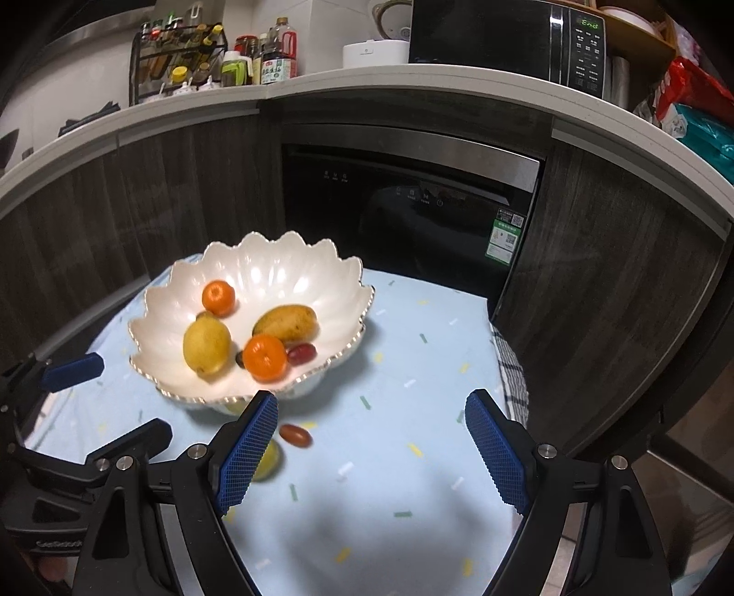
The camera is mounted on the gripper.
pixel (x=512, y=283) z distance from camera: 16.4 inches
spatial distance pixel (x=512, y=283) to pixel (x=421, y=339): 8.0 inches
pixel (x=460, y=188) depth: 15.6 inches
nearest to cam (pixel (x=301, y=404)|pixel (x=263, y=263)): pixel (x=301, y=404)
